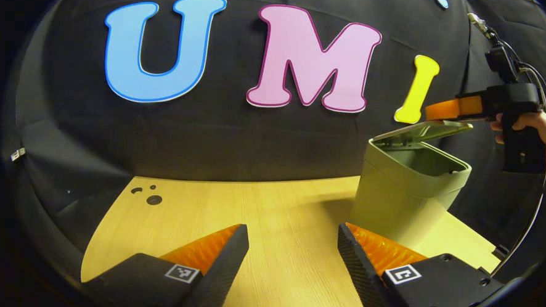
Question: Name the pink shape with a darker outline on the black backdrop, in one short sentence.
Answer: It is a large letter M.

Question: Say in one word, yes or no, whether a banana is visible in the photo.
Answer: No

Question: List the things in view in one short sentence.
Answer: In view are a wooden table, an olive-green bin with a lid, colourful letters on a black cloth, black and orange gripper fingers with square markers, and a hand holding another gripper.

Question: Looking at this photo, what's the depth of the pale green desktop bin near (408, 196)?
Answer: 0.283 m.

